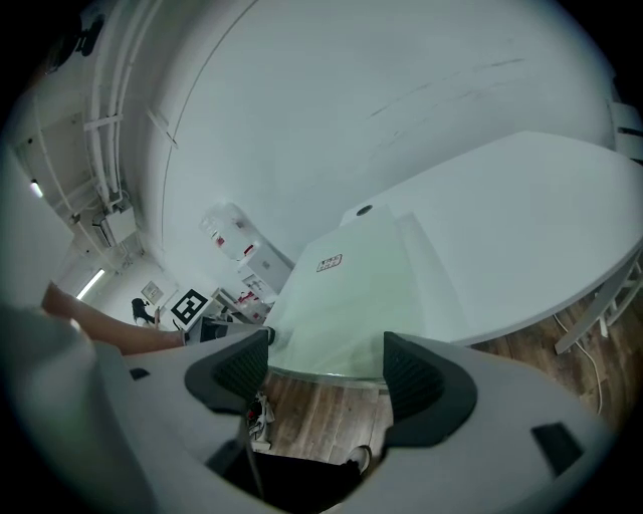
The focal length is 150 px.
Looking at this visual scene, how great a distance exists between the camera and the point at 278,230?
1.131m

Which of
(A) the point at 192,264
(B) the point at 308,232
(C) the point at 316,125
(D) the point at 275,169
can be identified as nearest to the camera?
(C) the point at 316,125

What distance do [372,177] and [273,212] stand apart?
691 mm

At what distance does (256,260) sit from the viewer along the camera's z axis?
1.109 metres

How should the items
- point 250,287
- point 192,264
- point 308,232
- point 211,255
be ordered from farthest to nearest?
point 192,264 > point 211,255 > point 250,287 > point 308,232

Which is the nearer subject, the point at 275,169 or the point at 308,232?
the point at 275,169

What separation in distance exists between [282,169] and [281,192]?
0.149m

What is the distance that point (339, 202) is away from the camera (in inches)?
33.66

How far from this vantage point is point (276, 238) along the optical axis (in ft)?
3.914

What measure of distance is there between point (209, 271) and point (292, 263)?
1.674 m

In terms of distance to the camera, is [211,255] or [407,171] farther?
[211,255]

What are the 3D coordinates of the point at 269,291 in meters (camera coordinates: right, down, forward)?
(-0.432, 0.283, 1.194)

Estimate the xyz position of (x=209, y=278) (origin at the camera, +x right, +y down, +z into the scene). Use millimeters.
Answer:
(-1940, 368, 2250)

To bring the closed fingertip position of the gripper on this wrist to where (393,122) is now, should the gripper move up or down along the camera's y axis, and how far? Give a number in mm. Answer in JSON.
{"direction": "up", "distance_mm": 657}

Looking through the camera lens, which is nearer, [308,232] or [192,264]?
[308,232]

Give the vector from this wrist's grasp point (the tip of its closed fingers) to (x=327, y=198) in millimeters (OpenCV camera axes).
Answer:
(34, -401, 754)

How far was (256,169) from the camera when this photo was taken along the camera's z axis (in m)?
0.845

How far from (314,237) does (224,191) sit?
2.674ft

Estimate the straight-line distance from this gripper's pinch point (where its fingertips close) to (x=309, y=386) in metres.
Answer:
1.151

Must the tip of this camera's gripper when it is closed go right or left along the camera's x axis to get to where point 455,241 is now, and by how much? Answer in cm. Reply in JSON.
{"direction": "right", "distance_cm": 23.3}

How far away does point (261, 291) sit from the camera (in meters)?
1.222

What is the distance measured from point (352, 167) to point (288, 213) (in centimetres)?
51.0

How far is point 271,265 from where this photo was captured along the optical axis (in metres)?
1.216

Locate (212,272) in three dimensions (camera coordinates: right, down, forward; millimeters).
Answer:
(-1691, 237, 2037)

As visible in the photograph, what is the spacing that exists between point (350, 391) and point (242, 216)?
1.441m

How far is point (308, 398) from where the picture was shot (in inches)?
31.58

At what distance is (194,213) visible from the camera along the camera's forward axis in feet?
4.255
